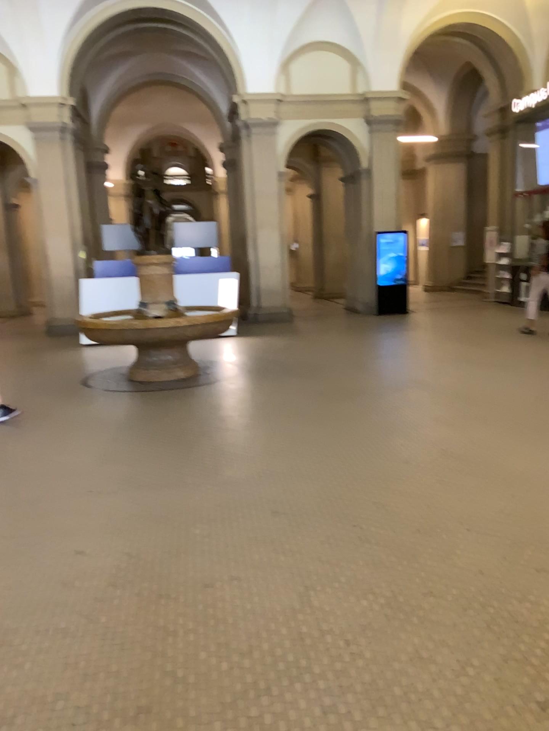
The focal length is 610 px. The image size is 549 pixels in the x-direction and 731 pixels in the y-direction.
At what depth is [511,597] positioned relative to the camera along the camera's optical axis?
97.8 inches

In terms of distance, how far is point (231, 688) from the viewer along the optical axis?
205 centimetres

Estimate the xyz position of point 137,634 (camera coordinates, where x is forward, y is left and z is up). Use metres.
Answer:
(2.36, 0.54, -1.05)

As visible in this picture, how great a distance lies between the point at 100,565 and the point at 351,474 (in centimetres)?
170

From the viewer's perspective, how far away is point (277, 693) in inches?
79.2

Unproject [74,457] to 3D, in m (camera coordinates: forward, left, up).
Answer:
(4.51, 1.49, -0.70)

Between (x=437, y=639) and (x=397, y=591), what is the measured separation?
1.12 ft

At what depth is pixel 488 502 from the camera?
338cm

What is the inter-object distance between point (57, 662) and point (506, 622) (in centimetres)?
169

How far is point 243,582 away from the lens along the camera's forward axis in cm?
269

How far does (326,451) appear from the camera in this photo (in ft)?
14.4

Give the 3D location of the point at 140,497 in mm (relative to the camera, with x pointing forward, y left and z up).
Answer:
(3711, 828, -817)

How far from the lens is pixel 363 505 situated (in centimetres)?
345

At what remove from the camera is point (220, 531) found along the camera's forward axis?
321cm

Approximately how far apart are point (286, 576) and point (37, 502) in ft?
5.86

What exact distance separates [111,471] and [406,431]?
222 centimetres

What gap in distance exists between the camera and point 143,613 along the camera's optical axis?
2492mm
